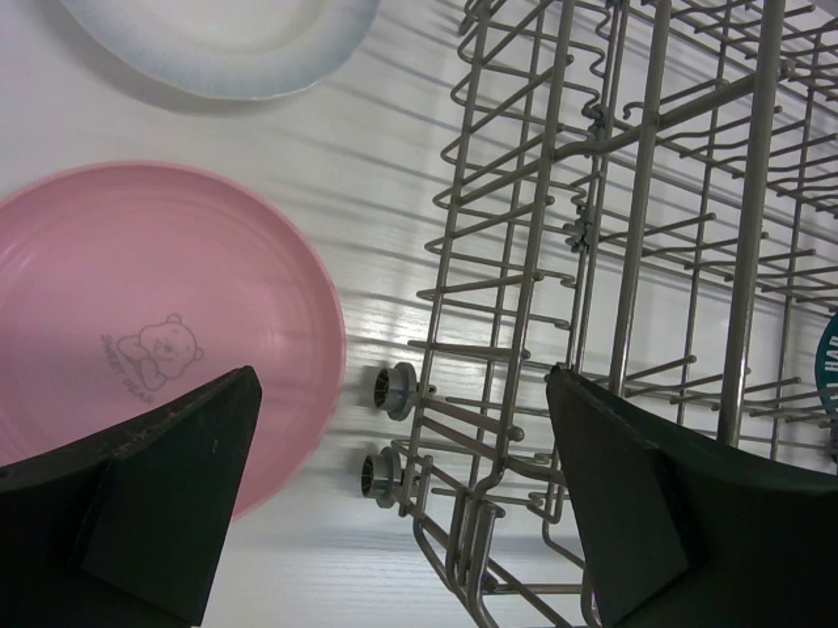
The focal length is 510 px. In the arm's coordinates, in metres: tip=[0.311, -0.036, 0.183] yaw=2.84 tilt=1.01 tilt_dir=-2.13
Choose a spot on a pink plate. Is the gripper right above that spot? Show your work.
Pink plate: at (144, 327)
Going straight down, the gripper lands at: (304, 370)
Gap right in the image: about -0.086 m
Gap up in the image: about 0.025 m
Image right, in the arm's axes = (cos(yaw), sin(yaw)) = (cos(2.84), sin(2.84)) = (-0.955, 0.297)
Image up, in the arm's axes = (-sin(yaw), cos(yaw)) = (-0.297, -0.955)
Move = gap right * image right + gap up * image up = -0.086 * (-0.955, 0.297) + 0.025 * (-0.297, -0.955) = (0.075, -0.049) m
Goal = tip + move = (0.311, -0.036) + (0.075, -0.049) = (0.386, -0.085) m
Distance to move = sqrt(0.075^2 + (-0.049)^2) = 0.090 m
Lined up (within 0.02 m)? 0.090 >= 0.02, so no
